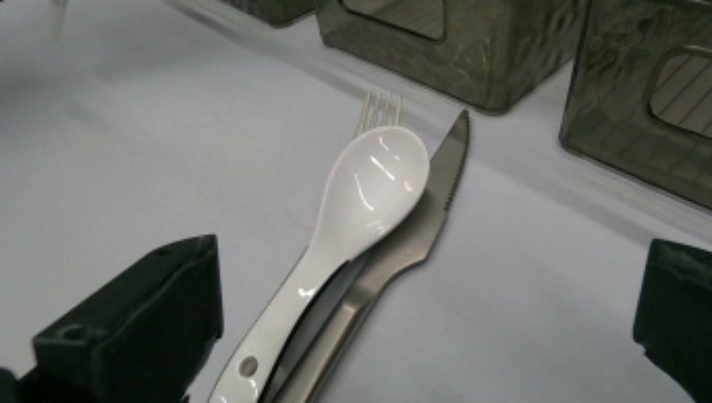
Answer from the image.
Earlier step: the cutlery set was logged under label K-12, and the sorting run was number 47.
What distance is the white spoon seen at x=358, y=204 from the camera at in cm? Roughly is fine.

It's 19 cm away.

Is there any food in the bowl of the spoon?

No, it's empty.

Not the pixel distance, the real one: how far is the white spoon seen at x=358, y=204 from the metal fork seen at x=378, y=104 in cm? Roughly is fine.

~9 cm

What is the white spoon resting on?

The white spoon is resting on top of a fork and a knife.

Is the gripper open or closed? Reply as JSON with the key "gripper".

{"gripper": "open"}

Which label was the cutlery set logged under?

The cutlery set was logged under label K-12.

